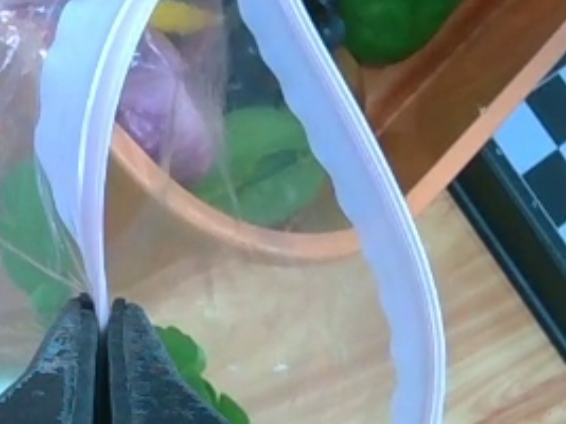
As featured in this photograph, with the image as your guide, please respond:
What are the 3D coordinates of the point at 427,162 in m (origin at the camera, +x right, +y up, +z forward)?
(0.050, 0.018, 0.351)

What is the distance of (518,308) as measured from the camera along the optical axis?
0.56m

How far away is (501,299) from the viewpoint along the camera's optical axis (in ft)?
1.82

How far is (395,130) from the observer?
1.638ft

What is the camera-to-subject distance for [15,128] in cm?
14.3

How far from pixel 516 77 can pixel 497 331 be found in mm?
215

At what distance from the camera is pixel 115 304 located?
144mm

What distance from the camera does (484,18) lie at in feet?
1.78

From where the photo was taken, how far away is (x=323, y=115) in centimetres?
20.6

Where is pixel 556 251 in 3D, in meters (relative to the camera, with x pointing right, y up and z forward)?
(0.144, -0.021, 0.533)

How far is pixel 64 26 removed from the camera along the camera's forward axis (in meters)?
0.14

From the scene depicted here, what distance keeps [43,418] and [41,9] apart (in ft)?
0.27

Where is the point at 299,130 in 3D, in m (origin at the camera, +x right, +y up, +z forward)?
(0.003, 0.019, 0.221)

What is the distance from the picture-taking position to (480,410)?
0.52 meters
